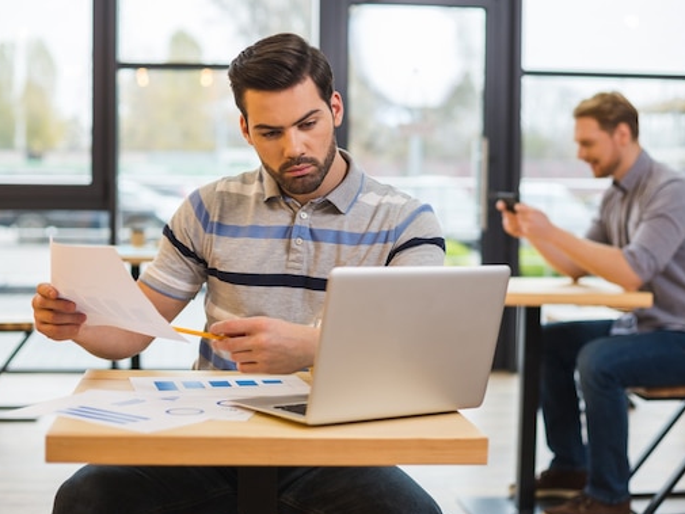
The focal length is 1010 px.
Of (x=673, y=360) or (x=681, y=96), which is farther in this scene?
(x=681, y=96)

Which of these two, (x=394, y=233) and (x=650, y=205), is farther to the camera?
(x=650, y=205)

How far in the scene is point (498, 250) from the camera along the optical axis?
18.9 ft

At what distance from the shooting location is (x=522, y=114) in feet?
18.8

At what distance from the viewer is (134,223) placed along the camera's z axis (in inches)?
221

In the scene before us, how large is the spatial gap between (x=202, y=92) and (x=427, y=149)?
1309 millimetres

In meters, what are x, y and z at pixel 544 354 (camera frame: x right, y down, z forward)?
(0.70, 0.34, 3.51)

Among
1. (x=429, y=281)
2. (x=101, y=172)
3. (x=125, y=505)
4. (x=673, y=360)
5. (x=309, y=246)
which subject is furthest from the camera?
(x=101, y=172)

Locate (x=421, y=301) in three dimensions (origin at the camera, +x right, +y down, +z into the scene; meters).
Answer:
(0.11, 0.06, 1.37)

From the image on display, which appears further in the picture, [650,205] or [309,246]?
[650,205]

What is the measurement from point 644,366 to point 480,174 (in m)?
2.72

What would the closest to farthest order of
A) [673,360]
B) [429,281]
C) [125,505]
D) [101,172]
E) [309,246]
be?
[429,281]
[125,505]
[309,246]
[673,360]
[101,172]

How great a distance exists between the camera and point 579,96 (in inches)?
228

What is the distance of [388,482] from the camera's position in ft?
5.30

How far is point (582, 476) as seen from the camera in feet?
11.4

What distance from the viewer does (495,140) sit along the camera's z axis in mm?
5730

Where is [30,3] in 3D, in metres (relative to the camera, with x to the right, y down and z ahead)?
(-1.70, -1.38, 5.49)

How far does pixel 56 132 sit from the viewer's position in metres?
5.56

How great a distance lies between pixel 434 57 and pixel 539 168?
873mm

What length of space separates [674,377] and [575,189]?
2.81 metres

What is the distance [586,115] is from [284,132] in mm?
1810

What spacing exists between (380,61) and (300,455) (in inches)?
179

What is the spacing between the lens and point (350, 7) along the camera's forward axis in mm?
5596
